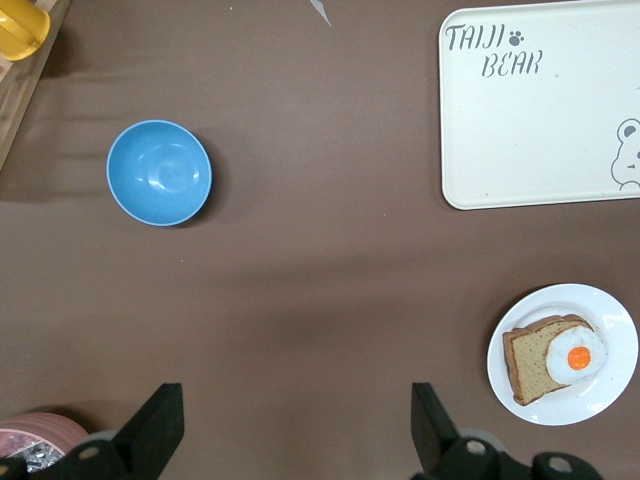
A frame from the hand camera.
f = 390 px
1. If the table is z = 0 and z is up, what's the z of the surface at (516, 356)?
Its height is 3.6cm.
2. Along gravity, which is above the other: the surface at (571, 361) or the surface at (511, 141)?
The surface at (571, 361) is higher.
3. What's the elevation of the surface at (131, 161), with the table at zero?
Its height is 3.0cm.
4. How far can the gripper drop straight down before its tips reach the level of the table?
The drop is 40.0cm.
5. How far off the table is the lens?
It's 55.3cm up.
